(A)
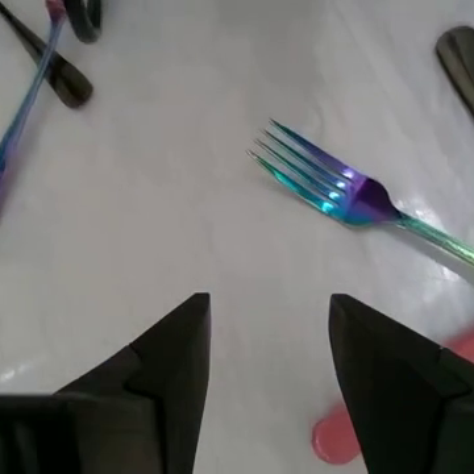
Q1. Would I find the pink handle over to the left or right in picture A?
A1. right

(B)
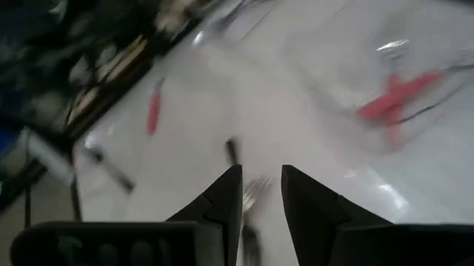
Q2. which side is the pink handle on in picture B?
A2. right

